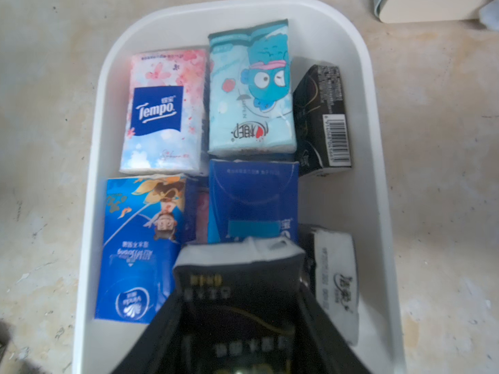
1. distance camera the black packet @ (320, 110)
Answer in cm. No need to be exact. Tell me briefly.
About 14 centimetres.
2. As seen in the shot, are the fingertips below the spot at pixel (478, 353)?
No.
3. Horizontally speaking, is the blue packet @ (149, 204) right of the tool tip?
no
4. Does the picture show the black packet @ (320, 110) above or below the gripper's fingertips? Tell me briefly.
In the picture, the black packet @ (320, 110) is above the gripper's fingertips.
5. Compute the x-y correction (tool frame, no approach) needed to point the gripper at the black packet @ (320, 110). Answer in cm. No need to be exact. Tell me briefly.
5 centimetres right and 5 centimetres up, roughly.
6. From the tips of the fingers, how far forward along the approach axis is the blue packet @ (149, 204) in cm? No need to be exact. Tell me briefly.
The blue packet @ (149, 204): 4 centimetres.
